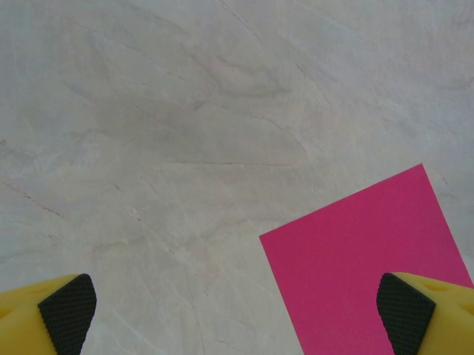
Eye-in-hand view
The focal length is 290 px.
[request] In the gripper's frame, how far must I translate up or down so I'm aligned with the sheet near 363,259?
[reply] 102 mm down
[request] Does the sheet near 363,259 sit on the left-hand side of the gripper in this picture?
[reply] no
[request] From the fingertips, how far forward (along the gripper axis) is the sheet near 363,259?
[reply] 128 mm
